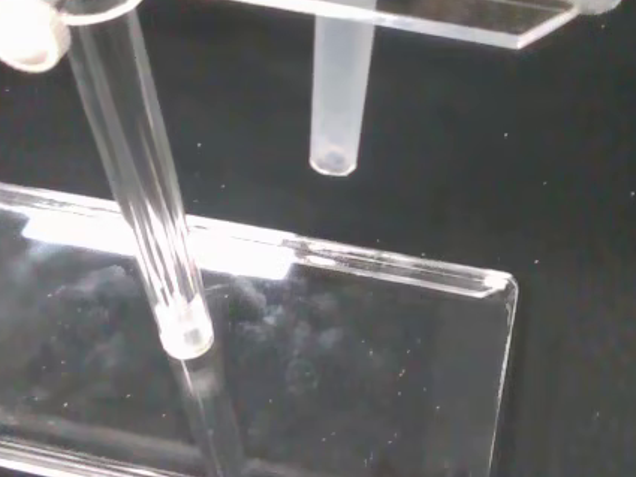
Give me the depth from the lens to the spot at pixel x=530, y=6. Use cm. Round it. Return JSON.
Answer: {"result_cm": 12}
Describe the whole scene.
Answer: Two tubes, one clear and one frosted, extend down from a transparent plate near the top of the view. Below them, a clear rectangular panel with shiny edges rests against a black background dotted with small white specks.
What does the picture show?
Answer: A clear tube and a cloudy, translucent tube hang down above a dark surface with a clear, flat plastic piece on it.
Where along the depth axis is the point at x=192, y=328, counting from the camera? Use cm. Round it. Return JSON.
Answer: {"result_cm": 28}
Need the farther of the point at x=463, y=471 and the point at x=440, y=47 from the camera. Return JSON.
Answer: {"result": "point at x=440, y=47"}
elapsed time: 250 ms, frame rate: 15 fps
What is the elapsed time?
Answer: 250 ms
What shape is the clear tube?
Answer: It is a long, narrow cylinder with a rounded bottom end.
